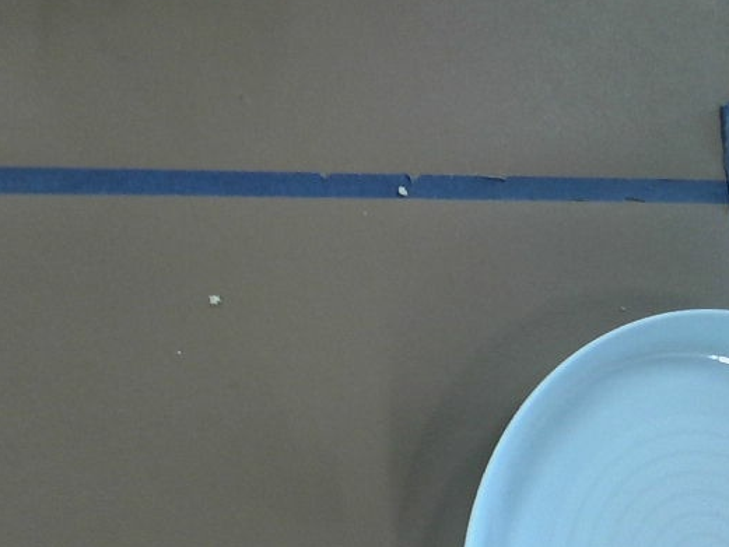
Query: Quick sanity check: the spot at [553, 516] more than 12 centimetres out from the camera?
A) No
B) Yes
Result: B)
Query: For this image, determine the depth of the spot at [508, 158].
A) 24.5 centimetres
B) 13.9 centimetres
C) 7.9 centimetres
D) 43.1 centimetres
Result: A)
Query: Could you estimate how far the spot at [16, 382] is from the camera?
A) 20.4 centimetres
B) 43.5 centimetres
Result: A)
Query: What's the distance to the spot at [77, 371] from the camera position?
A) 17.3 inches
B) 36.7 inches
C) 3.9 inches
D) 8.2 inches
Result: D)
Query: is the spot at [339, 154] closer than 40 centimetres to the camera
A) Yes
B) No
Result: A)
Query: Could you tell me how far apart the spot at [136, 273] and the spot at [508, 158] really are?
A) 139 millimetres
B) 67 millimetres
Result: A)
